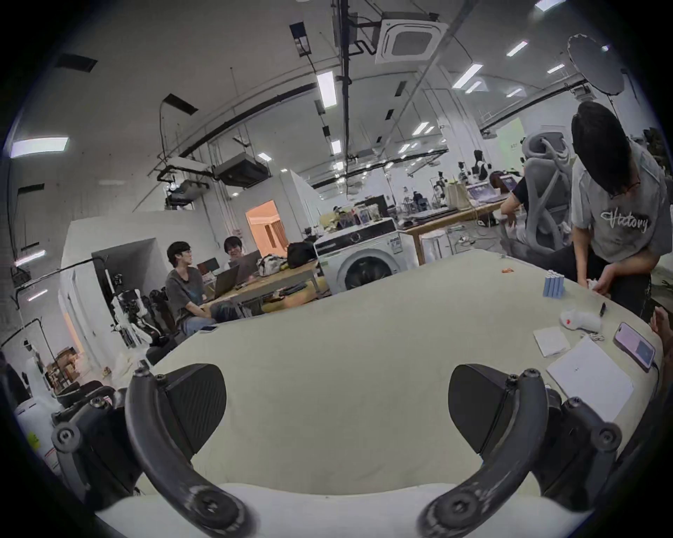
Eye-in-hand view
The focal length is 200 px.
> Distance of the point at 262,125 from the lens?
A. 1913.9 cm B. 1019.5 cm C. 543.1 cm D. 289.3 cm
C. 543.1 cm
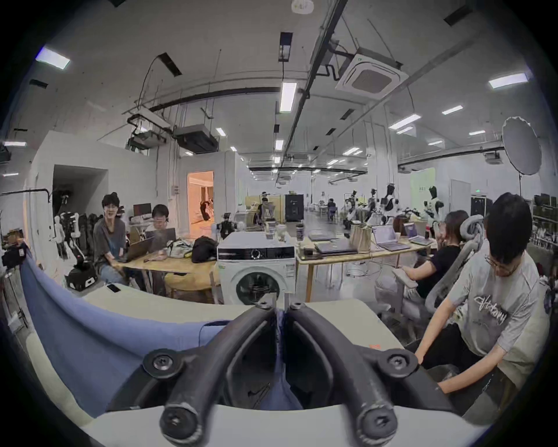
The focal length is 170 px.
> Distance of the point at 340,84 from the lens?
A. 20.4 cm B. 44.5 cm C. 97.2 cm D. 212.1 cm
D. 212.1 cm
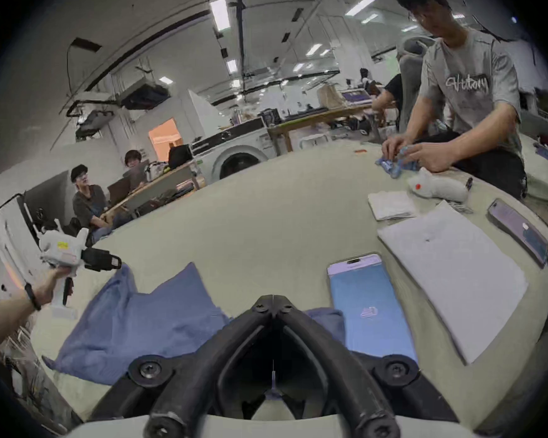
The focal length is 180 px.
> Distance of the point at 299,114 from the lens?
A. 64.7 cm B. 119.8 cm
B. 119.8 cm
